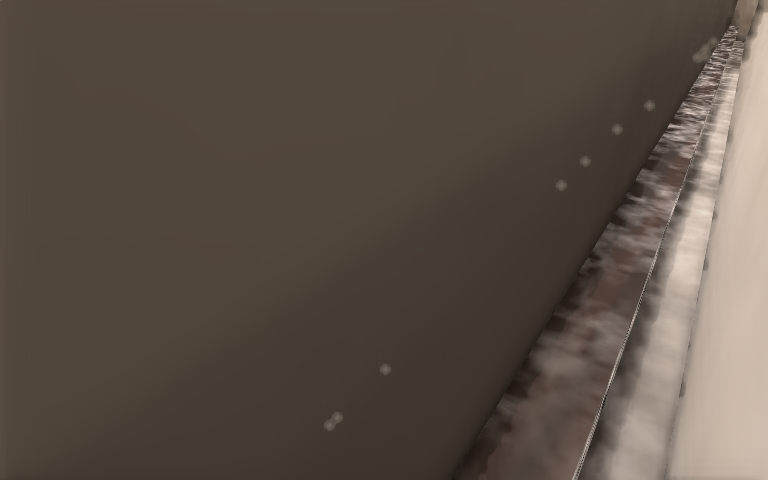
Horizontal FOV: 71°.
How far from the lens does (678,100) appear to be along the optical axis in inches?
38.02

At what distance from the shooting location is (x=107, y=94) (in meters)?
0.061

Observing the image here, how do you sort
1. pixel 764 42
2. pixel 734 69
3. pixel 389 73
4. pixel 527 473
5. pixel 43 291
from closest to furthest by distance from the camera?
1. pixel 43 291
2. pixel 389 73
3. pixel 527 473
4. pixel 764 42
5. pixel 734 69

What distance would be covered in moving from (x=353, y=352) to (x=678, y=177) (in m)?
0.683

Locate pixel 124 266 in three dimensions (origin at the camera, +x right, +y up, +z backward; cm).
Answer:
(-3.3, -0.3, -6.9)

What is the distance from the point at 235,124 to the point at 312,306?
4.5 cm

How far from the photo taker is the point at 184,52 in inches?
2.67

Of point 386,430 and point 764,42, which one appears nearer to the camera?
point 386,430

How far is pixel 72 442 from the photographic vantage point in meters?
0.070

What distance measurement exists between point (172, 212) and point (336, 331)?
58 millimetres

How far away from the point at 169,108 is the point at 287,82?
0.073 feet

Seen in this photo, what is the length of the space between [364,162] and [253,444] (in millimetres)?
60

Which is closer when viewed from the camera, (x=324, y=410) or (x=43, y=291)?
(x=43, y=291)

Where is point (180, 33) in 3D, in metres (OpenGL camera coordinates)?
(-0.025, 0.025, -0.066)

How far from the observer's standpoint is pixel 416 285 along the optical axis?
155 millimetres

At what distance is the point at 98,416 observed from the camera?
0.237 feet

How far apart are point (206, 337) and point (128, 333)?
0.59 inches

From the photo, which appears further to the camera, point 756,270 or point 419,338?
point 756,270

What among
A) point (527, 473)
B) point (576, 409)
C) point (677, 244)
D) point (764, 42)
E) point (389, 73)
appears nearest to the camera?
point (389, 73)

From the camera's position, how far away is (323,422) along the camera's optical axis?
0.425ft

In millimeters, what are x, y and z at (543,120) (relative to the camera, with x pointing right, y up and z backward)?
(66, 49, -223)

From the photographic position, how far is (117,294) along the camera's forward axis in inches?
2.73

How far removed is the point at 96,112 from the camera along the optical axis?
0.060 metres
